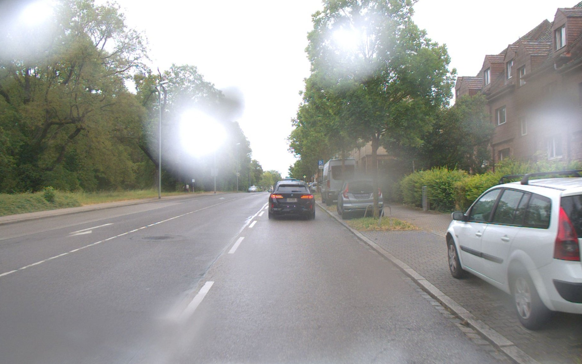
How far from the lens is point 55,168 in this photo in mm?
49854

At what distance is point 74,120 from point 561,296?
45.9 m

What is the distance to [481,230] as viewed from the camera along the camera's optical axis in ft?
22.2

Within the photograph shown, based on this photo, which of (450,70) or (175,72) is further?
(175,72)

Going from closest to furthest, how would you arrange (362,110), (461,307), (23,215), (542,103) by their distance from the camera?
(461,307), (362,110), (23,215), (542,103)

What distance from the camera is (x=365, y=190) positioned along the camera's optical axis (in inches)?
790

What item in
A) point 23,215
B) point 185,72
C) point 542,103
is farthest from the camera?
point 185,72

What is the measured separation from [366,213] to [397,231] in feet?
15.4

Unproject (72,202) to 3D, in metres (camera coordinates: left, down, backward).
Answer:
(13.08, 1.18, -30.95)

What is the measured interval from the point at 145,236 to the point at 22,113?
33.7 meters

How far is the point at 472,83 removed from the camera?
38.8 metres

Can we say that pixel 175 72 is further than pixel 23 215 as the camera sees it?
Yes

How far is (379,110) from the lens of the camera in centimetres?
1710

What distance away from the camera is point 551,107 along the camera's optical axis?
1050 inches

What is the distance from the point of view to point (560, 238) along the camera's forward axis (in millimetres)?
4845

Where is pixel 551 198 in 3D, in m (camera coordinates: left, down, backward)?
(-2.47, 0.15, -4.83)

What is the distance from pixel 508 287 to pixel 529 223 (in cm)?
107

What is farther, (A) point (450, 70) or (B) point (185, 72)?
(B) point (185, 72)

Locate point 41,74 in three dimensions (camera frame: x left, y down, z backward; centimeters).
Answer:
(2484, -1019, -5126)

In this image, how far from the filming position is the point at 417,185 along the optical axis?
78.4ft

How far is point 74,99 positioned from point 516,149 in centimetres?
3577

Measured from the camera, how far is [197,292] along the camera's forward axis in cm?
704

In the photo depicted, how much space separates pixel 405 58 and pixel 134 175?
117 feet
